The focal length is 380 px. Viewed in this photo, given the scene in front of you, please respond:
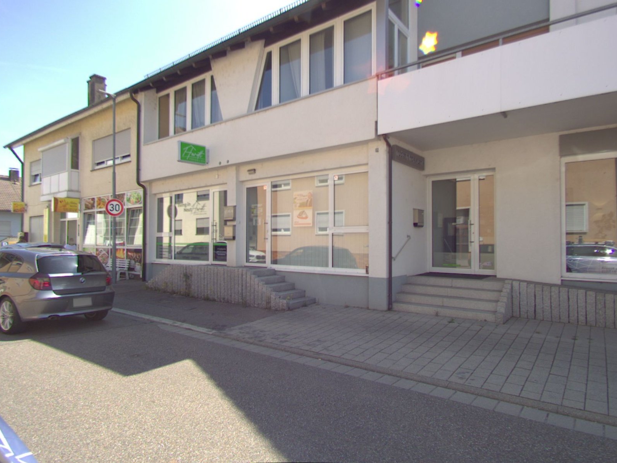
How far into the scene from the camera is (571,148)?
7.61m

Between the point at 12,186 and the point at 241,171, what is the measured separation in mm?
37168

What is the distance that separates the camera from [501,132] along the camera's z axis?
25.9 feet

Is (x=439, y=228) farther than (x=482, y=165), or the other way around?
(x=439, y=228)

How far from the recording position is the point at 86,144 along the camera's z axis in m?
16.5

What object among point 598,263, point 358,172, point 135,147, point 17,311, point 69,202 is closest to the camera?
point 17,311

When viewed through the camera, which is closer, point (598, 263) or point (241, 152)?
point (241, 152)

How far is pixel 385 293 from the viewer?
786cm

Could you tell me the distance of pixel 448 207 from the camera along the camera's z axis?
11200 millimetres

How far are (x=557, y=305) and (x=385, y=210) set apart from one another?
341 centimetres

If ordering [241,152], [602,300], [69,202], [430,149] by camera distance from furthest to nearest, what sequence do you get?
[69,202], [241,152], [430,149], [602,300]

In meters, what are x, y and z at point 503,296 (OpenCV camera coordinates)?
(3.60, 1.17, 7.22)

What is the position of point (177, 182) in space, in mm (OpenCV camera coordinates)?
(-4305, -1547, 12472)

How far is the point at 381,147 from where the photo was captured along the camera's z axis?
26.2 feet

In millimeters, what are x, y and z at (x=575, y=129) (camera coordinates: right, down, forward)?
(5170, -1934, 7610)

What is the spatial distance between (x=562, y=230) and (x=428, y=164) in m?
3.07

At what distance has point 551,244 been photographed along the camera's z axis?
25.7ft

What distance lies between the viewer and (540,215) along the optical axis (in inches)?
313

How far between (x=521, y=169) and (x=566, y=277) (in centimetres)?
227

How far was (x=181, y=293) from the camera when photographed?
10.4 meters

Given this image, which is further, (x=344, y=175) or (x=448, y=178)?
(x=448, y=178)

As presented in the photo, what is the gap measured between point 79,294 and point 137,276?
7690 mm

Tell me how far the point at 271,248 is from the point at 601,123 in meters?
7.36
